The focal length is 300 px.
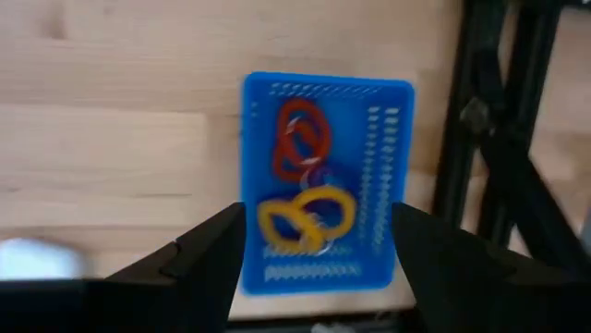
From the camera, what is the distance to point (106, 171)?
0.785ft

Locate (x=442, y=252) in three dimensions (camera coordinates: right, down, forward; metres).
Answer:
(0.038, 0.022, 0.076)

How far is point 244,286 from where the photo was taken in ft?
0.72

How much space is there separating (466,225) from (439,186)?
5.8 cm

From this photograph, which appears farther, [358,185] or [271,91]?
[358,185]

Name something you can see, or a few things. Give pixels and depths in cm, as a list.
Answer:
- blue basket [325,180]: 24.7 cm

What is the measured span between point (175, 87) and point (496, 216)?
12.57 inches

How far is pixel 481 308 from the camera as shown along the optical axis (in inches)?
2.49

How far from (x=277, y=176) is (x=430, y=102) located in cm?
15.4

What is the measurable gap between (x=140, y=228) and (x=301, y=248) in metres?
0.14

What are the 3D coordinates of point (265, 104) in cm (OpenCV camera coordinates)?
(-2.3, -4.8, 24.1)

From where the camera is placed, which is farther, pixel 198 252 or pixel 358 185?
pixel 358 185

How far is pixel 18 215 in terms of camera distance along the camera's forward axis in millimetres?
237

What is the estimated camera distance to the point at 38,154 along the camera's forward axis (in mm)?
229

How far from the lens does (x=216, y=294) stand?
76mm

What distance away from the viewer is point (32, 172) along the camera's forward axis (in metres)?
0.23

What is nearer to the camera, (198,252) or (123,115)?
(198,252)

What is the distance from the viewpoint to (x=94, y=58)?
21.9 centimetres
